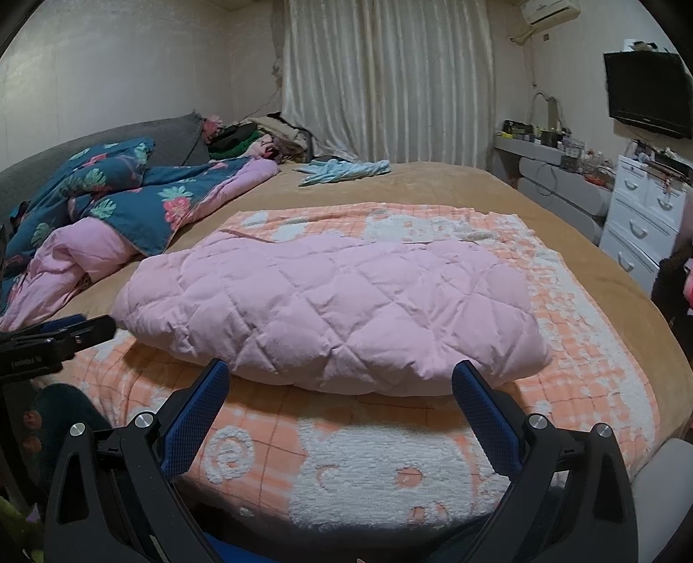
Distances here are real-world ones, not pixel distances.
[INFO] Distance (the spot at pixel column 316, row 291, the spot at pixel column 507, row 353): 21.3cm
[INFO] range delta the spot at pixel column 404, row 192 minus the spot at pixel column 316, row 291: 73.9cm
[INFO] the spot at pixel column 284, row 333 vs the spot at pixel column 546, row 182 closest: the spot at pixel column 284, row 333
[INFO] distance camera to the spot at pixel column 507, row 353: 22.6cm
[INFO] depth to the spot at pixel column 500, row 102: 218.1cm
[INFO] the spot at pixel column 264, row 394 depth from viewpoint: 30.6cm
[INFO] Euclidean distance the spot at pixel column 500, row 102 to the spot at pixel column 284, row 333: 327.7cm
